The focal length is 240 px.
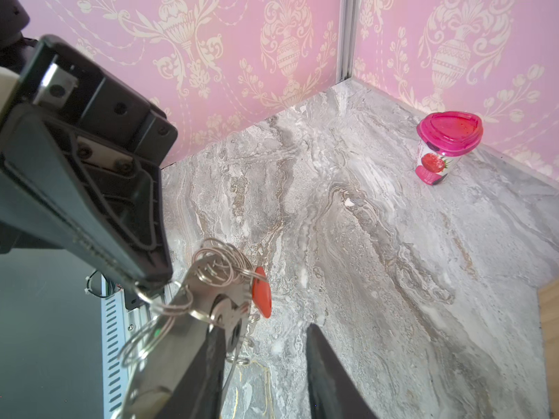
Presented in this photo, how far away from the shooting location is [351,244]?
1.461 ft

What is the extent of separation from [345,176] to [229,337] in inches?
19.04

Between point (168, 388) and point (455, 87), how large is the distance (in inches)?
28.67

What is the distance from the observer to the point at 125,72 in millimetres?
524

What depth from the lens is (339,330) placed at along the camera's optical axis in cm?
36.8

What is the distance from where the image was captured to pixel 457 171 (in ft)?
1.675

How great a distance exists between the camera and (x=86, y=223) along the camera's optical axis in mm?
88

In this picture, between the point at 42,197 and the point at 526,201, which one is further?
the point at 526,201

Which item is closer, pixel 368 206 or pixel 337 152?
pixel 368 206

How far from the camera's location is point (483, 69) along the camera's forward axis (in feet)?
1.653

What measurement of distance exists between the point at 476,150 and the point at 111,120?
66.4cm

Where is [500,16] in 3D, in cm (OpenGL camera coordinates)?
(39.8, 32.8, -44.5)

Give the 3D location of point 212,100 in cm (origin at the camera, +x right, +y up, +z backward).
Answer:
(-19.6, 29.7, -66.6)

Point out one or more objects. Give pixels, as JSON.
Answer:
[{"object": "keyring", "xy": [169, 308]}]

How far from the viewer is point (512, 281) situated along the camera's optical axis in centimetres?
38.2

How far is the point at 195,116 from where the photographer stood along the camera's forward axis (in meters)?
0.668

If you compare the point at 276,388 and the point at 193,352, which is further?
the point at 276,388

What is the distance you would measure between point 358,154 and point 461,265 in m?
0.292
